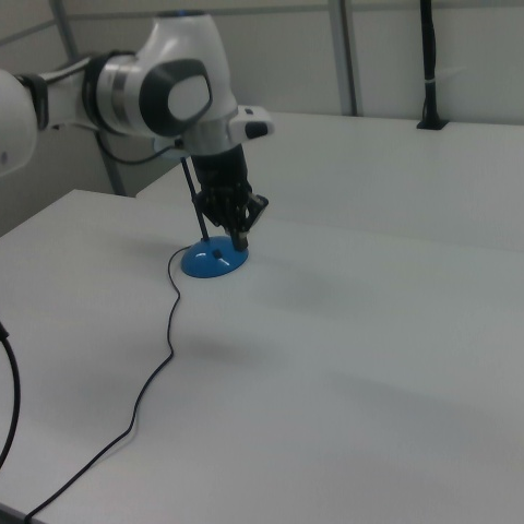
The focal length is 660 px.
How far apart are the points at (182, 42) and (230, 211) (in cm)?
26.1
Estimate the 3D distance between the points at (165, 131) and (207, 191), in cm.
19.0
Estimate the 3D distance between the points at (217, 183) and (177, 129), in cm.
13.7
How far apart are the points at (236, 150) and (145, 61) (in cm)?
18.8
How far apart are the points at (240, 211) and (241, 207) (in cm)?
2.1
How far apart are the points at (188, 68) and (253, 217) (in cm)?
24.8
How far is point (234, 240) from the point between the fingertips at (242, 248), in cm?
2.4
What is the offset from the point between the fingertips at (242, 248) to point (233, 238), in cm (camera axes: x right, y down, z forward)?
-1.3, -1.5, -1.9
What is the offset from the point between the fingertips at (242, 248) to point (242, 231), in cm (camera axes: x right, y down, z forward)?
0.4, -2.5, -3.0
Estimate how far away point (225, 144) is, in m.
0.916
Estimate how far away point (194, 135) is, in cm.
90.2
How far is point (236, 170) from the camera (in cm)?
95.0
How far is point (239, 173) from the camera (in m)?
0.957
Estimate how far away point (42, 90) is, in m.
0.779
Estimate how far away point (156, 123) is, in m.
0.804
